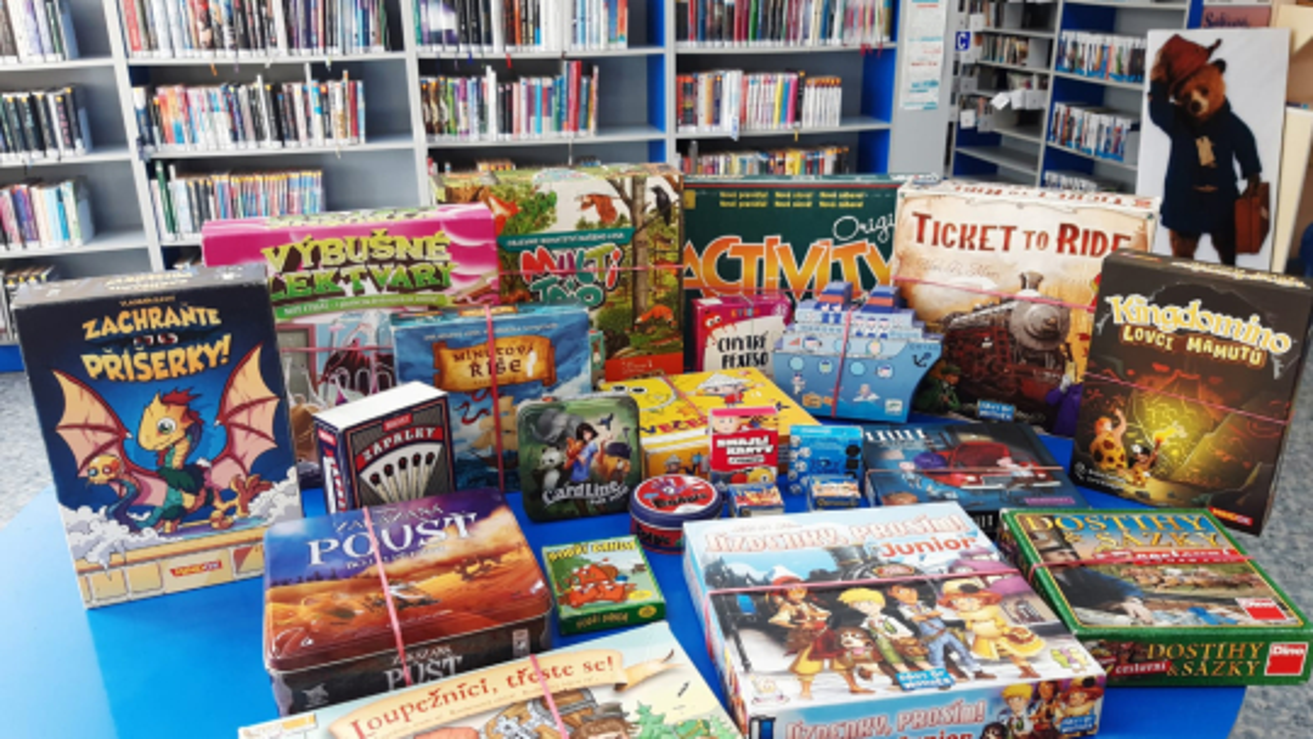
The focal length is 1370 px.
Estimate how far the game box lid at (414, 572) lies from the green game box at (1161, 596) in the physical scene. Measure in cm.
Around 57.6 cm, point to point.
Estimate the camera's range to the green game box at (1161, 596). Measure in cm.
Somewhere near 106.1 cm.
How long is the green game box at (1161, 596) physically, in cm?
Around 25.9 cm, longest side.
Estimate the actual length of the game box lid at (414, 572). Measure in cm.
It's 20.6 cm long.
